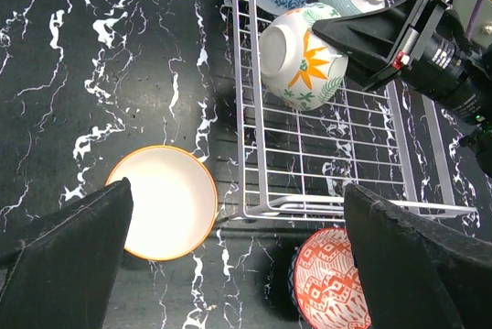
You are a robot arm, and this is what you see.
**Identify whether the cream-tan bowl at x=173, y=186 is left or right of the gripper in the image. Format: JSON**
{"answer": "left"}

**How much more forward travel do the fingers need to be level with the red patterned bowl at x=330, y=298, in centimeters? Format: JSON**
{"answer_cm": 5.4}

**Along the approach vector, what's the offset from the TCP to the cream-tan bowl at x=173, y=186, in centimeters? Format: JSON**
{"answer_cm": 12.9}

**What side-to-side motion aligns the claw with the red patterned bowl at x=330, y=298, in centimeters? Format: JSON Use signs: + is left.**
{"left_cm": -11.0}

